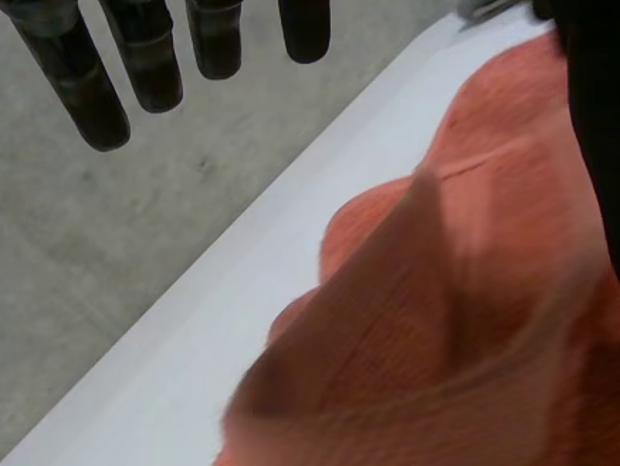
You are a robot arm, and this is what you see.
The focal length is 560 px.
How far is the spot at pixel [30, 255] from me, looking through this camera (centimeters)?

About 58.6 centimetres from the camera.

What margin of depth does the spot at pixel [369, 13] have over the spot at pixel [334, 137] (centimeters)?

Approximately 15.7 centimetres.

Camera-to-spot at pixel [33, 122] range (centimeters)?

The spot at pixel [33, 122] sits about 60.0 centimetres away.

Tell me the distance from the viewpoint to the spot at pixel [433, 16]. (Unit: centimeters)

Looks like 91.2 centimetres.

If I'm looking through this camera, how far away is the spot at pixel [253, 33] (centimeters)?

About 74.2 centimetres.

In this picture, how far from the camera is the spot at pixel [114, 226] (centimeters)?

The camera is 63.1 centimetres from the spot at pixel [114, 226].

